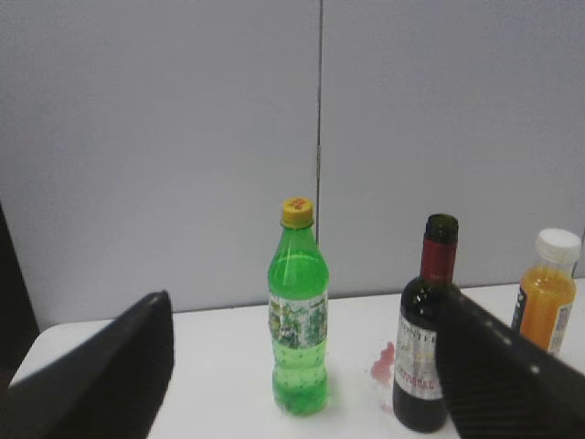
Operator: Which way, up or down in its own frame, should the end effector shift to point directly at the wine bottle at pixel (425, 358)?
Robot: down
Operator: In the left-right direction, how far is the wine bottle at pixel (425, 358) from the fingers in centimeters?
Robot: 11.4 cm right
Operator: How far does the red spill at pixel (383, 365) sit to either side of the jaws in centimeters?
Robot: 9.8 cm right
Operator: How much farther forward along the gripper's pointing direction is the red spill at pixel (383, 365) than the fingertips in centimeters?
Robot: 32.4 cm
